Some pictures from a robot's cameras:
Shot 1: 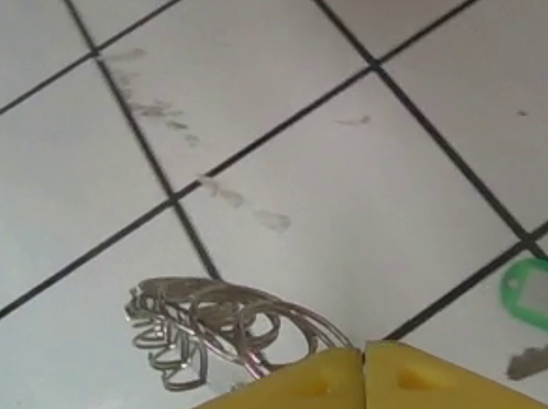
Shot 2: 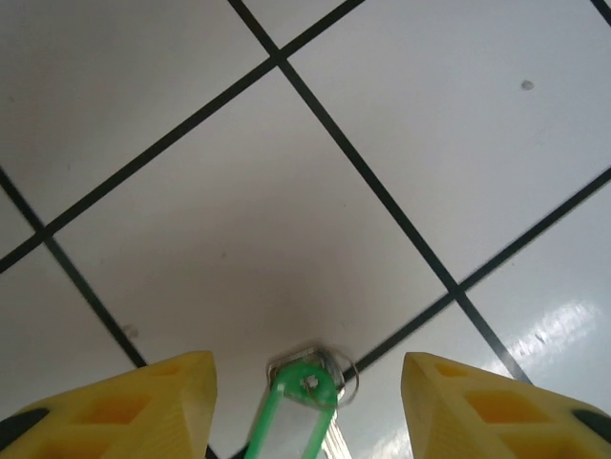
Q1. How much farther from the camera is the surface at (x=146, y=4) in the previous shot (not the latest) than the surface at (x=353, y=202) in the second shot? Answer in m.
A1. 0.236 metres

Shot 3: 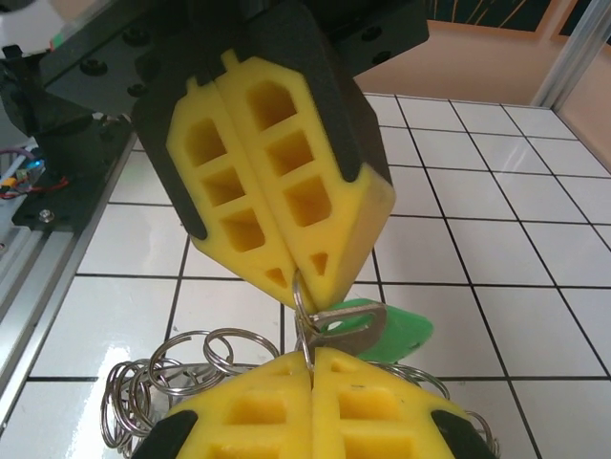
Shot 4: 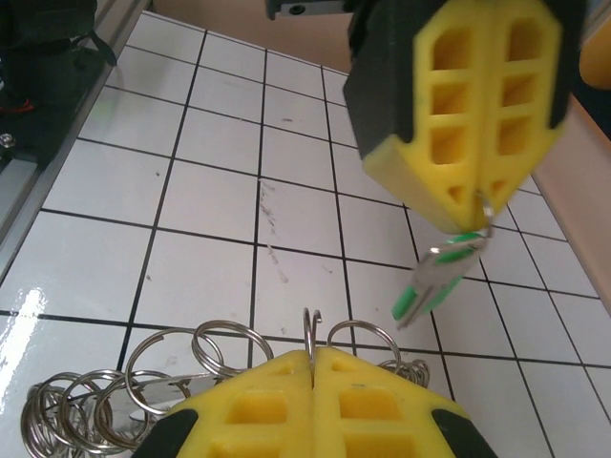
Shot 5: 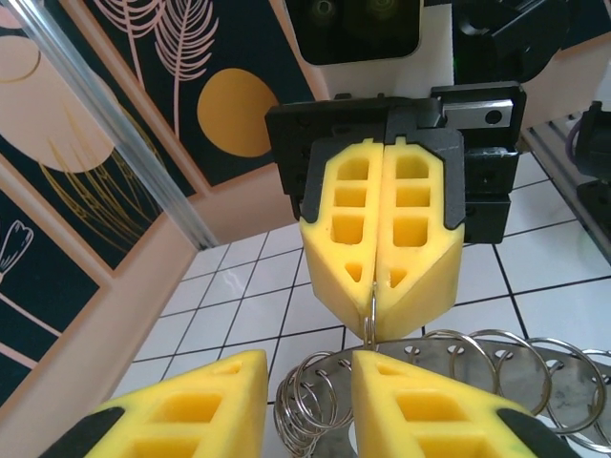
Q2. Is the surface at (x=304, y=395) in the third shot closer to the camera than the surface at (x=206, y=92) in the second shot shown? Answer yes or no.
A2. yes

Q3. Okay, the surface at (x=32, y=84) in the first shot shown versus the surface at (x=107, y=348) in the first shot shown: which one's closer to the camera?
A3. the surface at (x=107, y=348) in the first shot shown

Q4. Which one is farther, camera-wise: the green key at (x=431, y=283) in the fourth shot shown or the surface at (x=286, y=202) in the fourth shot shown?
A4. the surface at (x=286, y=202) in the fourth shot shown

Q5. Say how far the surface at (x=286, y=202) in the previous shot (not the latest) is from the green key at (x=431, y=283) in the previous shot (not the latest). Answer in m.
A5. approx. 0.331 metres

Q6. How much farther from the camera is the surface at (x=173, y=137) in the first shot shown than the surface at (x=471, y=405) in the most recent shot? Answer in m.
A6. 0.257 metres

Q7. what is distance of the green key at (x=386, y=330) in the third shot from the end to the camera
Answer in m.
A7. approx. 0.112 metres

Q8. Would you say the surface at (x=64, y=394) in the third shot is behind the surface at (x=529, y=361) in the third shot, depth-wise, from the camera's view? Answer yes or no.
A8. no

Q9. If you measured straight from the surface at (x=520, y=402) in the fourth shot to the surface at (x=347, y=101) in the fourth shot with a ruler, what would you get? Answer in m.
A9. approx. 0.393 metres

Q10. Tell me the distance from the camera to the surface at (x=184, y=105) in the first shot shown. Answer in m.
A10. approx. 0.328 metres

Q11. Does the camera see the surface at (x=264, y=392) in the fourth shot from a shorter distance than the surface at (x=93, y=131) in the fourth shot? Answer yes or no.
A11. yes

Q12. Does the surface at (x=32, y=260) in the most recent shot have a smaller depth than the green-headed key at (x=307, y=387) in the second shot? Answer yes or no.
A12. no

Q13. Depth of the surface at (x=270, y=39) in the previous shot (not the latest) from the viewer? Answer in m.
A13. approx. 0.661 metres

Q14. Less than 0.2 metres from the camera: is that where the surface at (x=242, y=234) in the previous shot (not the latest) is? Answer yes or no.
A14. no

